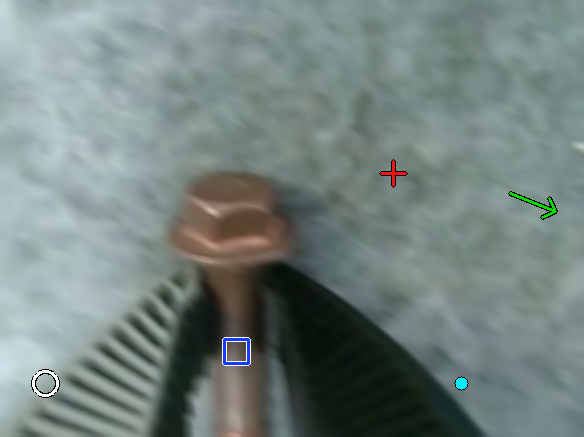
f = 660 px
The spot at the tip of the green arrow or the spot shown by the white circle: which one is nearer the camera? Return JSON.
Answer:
{"result": "spot shown by the white circle"}
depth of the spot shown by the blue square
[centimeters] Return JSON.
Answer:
{"result_cm": 11.8}
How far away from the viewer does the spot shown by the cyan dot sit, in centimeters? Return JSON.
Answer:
{"result_cm": 13.1}
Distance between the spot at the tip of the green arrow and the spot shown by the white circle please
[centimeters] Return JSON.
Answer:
{"result_cm": 8.8}
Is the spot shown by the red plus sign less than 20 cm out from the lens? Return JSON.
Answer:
{"result": true}
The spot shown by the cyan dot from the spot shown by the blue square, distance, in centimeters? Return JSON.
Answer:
{"result_cm": 4.5}
